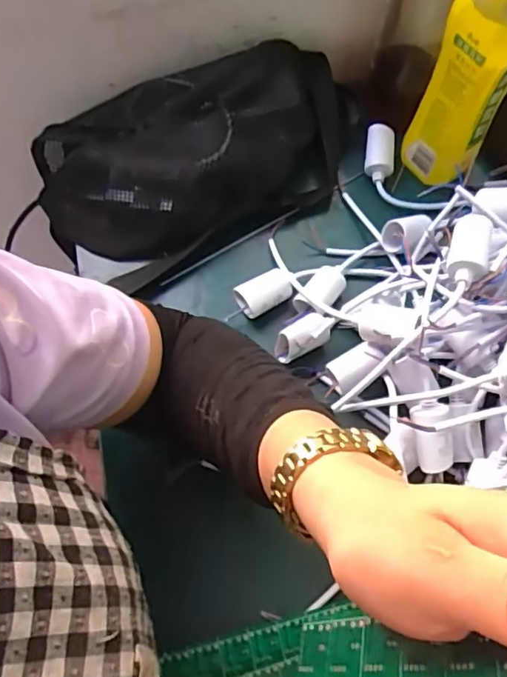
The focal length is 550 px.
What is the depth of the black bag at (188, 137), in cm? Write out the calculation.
Opposite edges: (37, 204), (337, 93)
Physical size: about 28.8 cm
Size in pixels = sqrt((337 - 37)^2 + (204 - 93)^2) = 320 px
Distance = focal length * physical size / size in pixels = 550 * 28.8 / 320 = 49.5 cm
